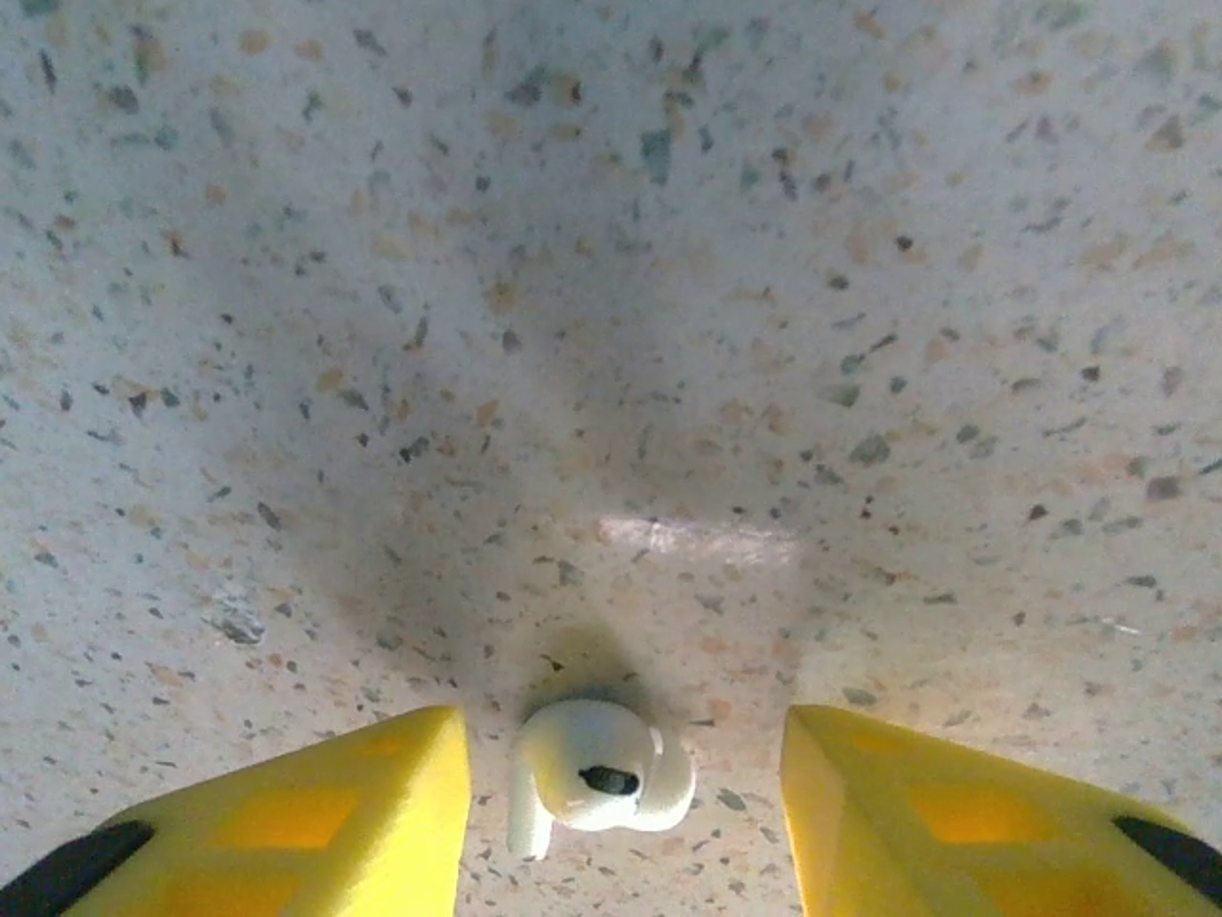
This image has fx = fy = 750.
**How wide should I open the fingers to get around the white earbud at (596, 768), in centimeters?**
1.5 cm

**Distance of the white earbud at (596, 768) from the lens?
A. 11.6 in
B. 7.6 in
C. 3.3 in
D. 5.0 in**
C

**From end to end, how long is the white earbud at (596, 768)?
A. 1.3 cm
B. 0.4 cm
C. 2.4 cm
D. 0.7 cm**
C

